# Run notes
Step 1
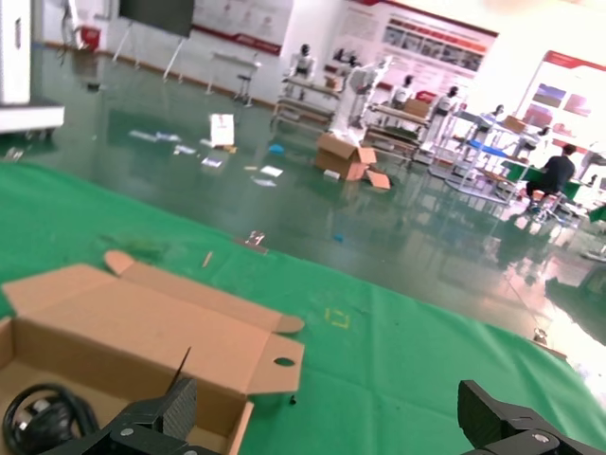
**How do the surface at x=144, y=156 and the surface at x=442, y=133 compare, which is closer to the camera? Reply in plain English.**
Going with the surface at x=144, y=156.

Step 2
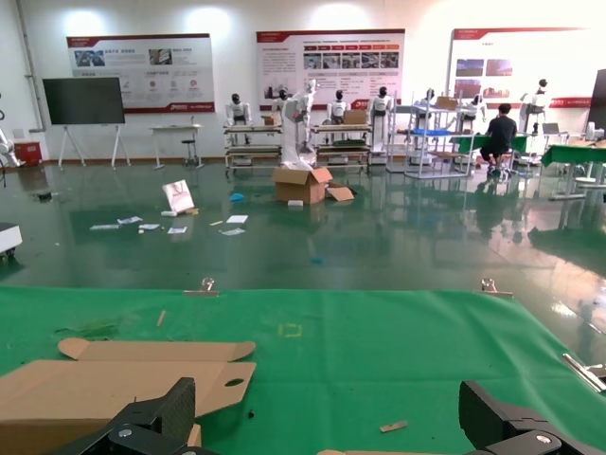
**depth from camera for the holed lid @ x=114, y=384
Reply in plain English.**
0.46 meters, roughly.

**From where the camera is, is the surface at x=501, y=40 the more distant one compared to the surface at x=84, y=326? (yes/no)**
yes

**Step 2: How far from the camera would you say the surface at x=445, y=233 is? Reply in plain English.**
The camera is 3.84 meters from the surface at x=445, y=233.

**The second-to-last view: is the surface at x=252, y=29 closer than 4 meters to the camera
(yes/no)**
no

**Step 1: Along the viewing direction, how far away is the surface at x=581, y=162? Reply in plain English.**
Somewhere near 5.92 meters.

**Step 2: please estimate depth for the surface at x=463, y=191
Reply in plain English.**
I'd estimate 5.49 meters.

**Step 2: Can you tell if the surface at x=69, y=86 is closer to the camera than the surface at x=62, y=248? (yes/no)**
no

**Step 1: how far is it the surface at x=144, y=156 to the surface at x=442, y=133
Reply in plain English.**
The distance is about 4.86 meters.

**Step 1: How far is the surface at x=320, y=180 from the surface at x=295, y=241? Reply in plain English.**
I get 1.74 meters.

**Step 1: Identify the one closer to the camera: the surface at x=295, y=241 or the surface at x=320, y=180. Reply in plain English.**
The surface at x=295, y=241, it seems.

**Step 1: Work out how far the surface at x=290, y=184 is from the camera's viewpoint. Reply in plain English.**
Roughly 3.92 meters from the viewpoint.

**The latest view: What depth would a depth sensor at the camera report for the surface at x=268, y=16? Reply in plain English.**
Roughly 6.39 meters from the viewpoint.

